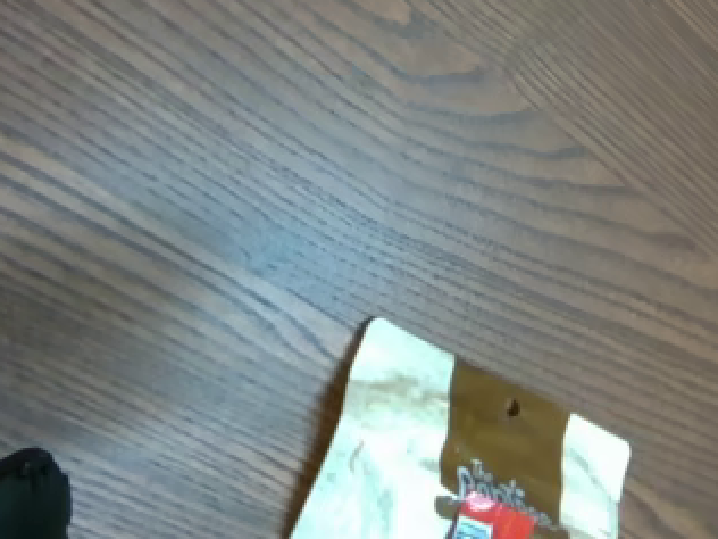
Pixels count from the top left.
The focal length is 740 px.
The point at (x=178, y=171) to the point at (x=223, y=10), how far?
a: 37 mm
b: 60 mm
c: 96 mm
b
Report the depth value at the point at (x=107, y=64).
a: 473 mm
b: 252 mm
b
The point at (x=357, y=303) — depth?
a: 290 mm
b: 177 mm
a
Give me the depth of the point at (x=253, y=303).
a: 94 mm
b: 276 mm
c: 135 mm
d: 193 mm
b
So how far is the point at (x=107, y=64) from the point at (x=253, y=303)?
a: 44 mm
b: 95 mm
b
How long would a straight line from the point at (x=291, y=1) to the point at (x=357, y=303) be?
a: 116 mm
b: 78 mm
a
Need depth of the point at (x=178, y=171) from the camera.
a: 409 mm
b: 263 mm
b
